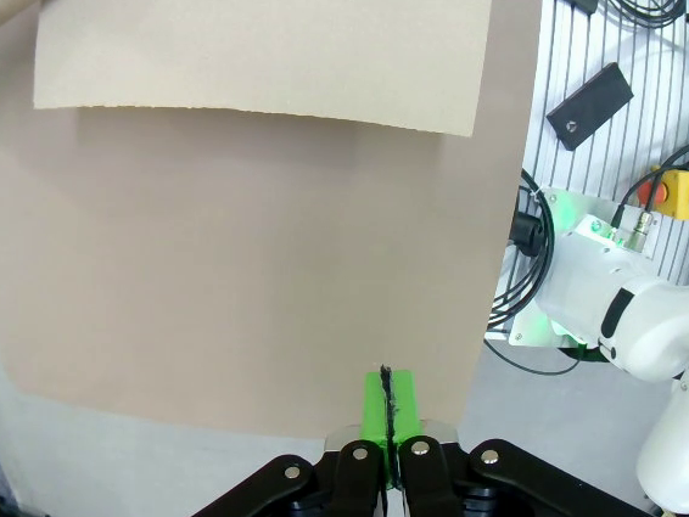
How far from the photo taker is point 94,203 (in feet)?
1.281

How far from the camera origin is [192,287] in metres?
0.423

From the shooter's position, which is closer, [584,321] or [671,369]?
[671,369]

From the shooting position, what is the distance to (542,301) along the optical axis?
0.580m

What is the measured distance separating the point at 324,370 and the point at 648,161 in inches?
22.64

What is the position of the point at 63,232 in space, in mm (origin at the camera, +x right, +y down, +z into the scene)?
(-293, -28, 396)

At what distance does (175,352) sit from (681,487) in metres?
0.528

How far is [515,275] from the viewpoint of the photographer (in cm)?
58.2

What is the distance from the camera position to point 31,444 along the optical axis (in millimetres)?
1448

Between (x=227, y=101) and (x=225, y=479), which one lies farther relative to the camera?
(x=225, y=479)

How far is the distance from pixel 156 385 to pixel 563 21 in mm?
701

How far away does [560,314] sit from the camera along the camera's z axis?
1.788 ft

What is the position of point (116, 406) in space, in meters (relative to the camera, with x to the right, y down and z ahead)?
(-0.275, 0.177, 0.460)

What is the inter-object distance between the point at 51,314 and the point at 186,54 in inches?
13.33

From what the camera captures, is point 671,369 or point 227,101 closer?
point 227,101

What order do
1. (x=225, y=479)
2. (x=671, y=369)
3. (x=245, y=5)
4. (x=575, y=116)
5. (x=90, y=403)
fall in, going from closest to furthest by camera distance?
(x=245, y=5)
(x=671, y=369)
(x=90, y=403)
(x=575, y=116)
(x=225, y=479)

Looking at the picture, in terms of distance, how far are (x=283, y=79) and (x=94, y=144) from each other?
0.224 metres

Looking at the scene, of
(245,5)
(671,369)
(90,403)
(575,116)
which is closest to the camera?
(245,5)

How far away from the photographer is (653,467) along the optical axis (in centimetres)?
31.8

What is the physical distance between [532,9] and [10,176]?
0.568 meters

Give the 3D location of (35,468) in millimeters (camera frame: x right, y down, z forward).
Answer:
(-1413, 947, 1490)

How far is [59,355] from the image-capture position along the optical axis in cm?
43.7

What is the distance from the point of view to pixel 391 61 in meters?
0.277
